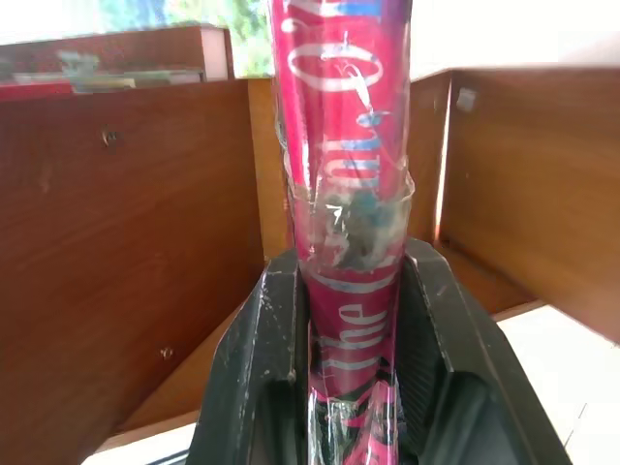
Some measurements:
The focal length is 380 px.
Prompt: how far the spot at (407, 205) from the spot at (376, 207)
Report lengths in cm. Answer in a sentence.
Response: The direct distance between the spot at (407, 205) and the spot at (376, 207) works out to 0.7 cm.

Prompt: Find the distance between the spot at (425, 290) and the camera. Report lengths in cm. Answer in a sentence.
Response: The range from the camera to the spot at (425, 290) is 6.8 cm.

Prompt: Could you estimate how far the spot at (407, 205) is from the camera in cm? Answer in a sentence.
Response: Seen from the camera, the spot at (407, 205) lies at a depth of 6.6 cm.

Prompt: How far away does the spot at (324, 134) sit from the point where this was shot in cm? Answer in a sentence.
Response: The photo places the spot at (324, 134) at a depth of 6.1 cm.

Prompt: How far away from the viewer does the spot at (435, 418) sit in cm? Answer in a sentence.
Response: In this image, the depth of the spot at (435, 418) is roughly 6.3 cm.

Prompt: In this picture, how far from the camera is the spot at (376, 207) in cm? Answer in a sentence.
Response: The spot at (376, 207) has a depth from the camera of 6.3 cm.

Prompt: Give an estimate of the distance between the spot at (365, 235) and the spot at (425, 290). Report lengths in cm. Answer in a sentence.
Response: The 3D distance between the spot at (365, 235) and the spot at (425, 290) comes to 1.5 cm.

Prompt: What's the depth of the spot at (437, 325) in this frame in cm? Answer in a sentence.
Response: From the look of it, the spot at (437, 325) is 6.2 cm from the camera.

